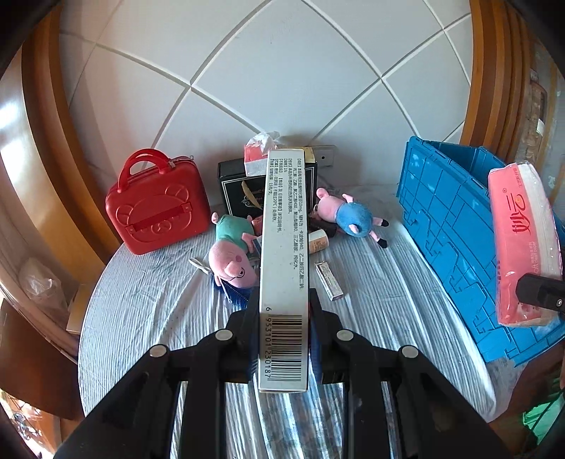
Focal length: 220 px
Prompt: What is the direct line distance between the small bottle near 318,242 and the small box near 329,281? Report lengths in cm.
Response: around 11.0cm

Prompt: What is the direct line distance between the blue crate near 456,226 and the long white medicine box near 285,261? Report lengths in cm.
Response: around 45.1cm

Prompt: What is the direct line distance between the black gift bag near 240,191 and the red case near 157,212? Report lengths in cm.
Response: around 24.4cm

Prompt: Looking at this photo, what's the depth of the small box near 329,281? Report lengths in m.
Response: around 0.501m

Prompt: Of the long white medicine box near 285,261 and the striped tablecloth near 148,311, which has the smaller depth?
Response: the long white medicine box

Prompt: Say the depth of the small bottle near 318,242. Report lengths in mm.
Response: around 555mm

